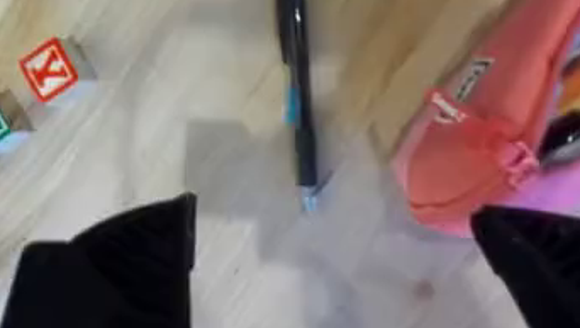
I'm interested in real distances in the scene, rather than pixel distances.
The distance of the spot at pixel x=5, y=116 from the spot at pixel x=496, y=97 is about 27.0 centimeters.
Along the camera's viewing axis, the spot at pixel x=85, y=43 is 38.1 centimeters out.
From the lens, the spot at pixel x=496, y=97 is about 29.3 centimeters away.
